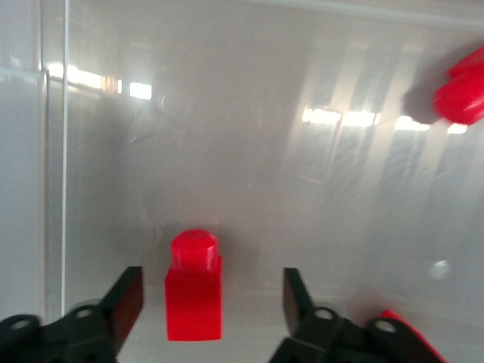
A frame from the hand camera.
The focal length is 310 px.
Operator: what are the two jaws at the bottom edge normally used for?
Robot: gripping and picking things up
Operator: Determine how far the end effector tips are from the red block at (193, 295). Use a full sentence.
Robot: Measured at the fingertips, my distance to the red block at (193, 295) is 1.0 centimetres.
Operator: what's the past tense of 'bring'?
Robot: brought
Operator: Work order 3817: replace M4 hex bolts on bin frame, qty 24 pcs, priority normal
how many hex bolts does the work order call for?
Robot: The work order calls for 24 pcs.
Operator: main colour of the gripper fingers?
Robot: The gripper fingers are mostly black.
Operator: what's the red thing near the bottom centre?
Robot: It's a block-shaped piece with a narrower, rounded top.
